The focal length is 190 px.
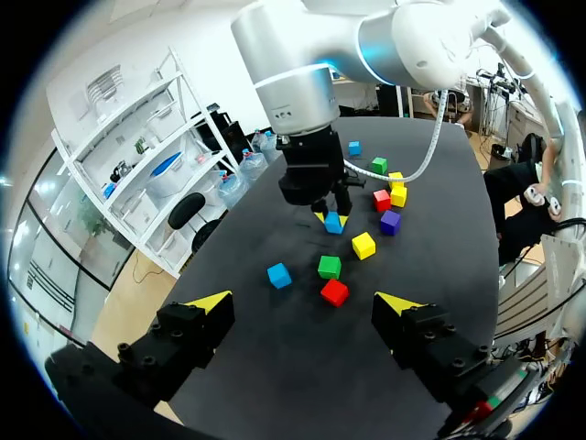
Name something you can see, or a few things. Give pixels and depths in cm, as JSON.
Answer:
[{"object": "held cube", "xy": [334, 223], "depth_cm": 36.1}]

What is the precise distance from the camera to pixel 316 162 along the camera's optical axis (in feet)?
0.822

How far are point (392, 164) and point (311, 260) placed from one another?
34.4cm

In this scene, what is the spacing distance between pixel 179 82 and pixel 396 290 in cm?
218.9

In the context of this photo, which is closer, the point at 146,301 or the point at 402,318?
the point at 402,318

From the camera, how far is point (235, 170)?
5.729 feet

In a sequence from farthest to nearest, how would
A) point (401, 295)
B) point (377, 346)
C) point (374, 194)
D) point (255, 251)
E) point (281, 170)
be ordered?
point (281, 170)
point (255, 251)
point (374, 194)
point (401, 295)
point (377, 346)

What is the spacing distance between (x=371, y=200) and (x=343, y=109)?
2.882 m

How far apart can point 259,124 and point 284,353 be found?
2860mm

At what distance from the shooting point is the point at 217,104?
1.747 m

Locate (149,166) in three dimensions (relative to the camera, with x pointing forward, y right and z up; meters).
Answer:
(1.372, -1.470, 0.560)

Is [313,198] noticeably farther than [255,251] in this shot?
No

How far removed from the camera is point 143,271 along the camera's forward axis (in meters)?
1.795

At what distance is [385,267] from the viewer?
11.81 inches

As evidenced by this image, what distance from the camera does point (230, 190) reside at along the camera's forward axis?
5.025 feet

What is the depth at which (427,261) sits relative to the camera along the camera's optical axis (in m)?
0.276

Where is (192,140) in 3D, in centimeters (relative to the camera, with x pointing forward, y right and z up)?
(171.6, -118.8, 91.1)

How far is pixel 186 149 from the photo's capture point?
66.20 inches
